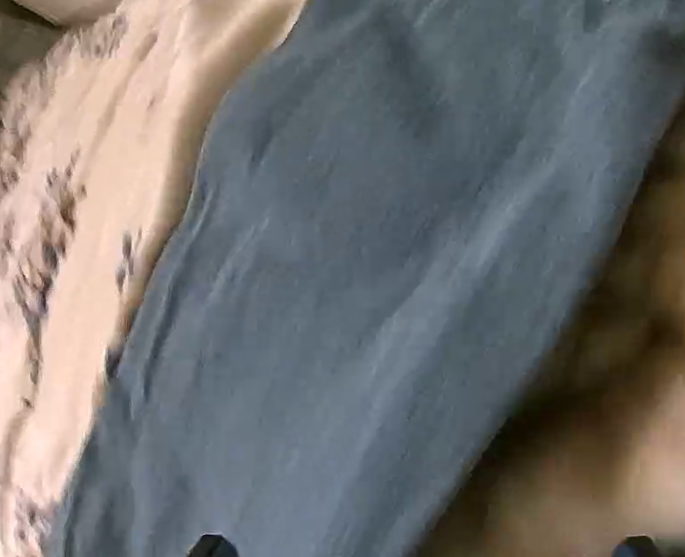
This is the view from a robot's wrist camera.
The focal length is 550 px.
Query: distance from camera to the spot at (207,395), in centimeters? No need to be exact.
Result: 21
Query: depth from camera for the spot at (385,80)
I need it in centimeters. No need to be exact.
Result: 18
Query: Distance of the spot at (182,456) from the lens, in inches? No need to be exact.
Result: 9
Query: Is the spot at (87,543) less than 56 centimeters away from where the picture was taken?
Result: Yes.
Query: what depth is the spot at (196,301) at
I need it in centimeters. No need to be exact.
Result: 23
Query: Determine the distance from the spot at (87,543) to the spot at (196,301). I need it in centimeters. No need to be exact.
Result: 16
